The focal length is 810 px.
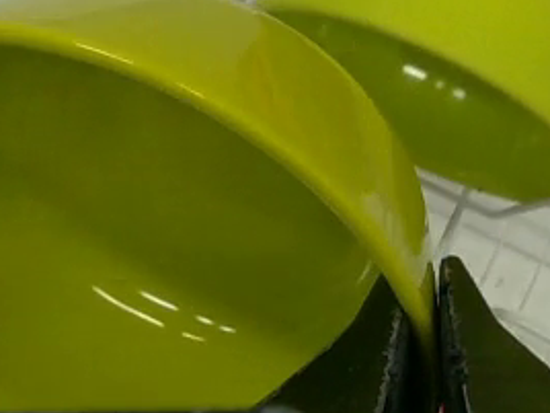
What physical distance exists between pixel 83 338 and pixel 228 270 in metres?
0.03

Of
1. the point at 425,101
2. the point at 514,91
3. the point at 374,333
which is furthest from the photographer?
the point at 425,101

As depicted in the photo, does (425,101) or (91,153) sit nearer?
(91,153)

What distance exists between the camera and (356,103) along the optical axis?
132 millimetres

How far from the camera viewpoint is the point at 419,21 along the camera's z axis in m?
0.18

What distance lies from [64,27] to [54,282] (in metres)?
0.09

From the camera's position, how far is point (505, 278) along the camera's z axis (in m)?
0.49

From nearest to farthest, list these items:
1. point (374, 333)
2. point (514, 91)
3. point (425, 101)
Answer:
point (374, 333) → point (514, 91) → point (425, 101)

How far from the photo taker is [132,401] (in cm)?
18.4

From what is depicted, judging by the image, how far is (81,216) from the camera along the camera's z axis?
188 mm

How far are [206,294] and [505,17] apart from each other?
0.308 ft

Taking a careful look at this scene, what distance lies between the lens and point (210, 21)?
12.4cm

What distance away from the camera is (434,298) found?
0.12 meters

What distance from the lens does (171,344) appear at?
19.1cm

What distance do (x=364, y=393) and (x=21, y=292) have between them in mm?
115

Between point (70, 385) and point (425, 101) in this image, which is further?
point (425, 101)

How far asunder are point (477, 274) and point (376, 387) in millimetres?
418

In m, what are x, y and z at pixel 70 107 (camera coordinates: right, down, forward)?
(-0.041, -0.020, 0.174)

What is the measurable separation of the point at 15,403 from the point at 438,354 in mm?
97

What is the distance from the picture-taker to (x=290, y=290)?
0.615 ft

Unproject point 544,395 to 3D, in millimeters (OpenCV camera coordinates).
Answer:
(28, 20, 82)

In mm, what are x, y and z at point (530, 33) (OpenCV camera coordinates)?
(59, -40, 178)
